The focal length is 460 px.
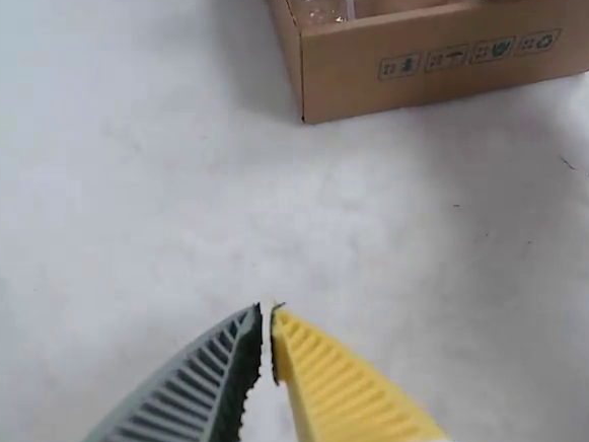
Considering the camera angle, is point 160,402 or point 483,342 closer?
point 160,402

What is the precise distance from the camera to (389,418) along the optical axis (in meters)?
0.088

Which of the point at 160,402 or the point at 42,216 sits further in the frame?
the point at 42,216

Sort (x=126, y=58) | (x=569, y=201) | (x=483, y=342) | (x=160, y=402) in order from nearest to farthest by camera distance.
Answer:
(x=160, y=402), (x=483, y=342), (x=569, y=201), (x=126, y=58)

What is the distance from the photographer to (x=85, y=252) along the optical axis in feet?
0.677

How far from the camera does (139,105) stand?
0.251 meters

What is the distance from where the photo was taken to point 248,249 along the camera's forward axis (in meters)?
0.203

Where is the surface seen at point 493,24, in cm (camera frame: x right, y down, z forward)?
(8.7, -8.6, 20.3)

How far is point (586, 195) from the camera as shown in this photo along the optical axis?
0.210 m

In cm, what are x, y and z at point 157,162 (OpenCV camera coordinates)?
(-6.9, -2.9, 23.0)

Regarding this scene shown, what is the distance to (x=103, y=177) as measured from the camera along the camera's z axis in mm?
227

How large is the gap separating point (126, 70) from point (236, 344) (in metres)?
0.212

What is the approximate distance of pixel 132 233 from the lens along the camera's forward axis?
0.210 m

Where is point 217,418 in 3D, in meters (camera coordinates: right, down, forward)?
(-0.015, 0.038, 0.087)

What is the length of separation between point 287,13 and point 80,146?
4.88 inches

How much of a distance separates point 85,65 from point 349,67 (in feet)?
0.523

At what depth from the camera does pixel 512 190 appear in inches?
8.38

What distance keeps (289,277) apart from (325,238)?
0.97 inches

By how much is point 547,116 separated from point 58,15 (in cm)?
29.4

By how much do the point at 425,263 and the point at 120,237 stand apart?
13.7cm

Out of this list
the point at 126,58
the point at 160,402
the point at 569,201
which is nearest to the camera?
the point at 160,402

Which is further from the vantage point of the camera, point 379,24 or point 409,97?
point 409,97

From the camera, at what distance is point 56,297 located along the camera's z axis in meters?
0.196
